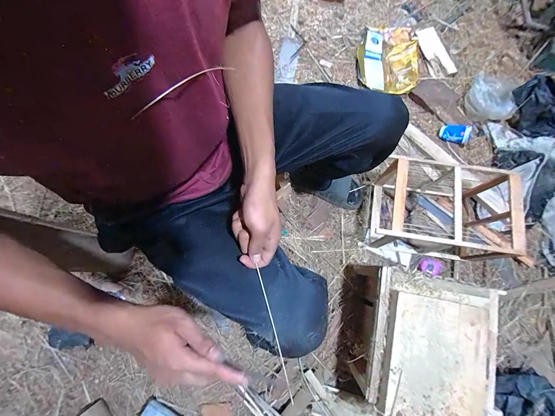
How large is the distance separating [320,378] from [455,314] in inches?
16.54

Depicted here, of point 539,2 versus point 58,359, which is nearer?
point 58,359

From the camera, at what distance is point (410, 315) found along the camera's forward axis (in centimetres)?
55.9

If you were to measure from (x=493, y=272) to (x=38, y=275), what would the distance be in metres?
1.092

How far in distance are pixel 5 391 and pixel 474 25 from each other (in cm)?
202.4

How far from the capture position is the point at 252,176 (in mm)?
354

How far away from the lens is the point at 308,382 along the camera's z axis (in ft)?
2.459

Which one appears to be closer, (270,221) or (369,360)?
(270,221)

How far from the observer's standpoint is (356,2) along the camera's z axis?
1040 millimetres

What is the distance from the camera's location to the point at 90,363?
0.799m

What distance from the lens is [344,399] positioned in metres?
0.751

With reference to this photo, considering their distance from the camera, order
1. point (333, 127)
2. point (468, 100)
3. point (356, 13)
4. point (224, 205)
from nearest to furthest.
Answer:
point (224, 205), point (333, 127), point (468, 100), point (356, 13)

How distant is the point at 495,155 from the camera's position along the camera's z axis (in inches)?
33.79

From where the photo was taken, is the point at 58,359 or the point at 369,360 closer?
the point at 369,360

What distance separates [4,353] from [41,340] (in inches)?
4.42

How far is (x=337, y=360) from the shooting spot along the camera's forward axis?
763mm

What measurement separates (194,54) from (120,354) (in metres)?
0.928

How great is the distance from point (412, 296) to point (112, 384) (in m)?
0.889

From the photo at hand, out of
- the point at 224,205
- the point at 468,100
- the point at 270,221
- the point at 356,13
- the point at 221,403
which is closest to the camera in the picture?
the point at 270,221

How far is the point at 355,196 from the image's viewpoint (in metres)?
0.900

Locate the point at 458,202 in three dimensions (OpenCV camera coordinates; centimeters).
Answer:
(46.2, -1.4, 66.1)

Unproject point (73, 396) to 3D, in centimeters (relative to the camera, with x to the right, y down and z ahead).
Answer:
(-60.9, 56.5, 77.6)

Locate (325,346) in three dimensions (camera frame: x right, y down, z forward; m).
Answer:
(0.140, 0.400, 0.750)
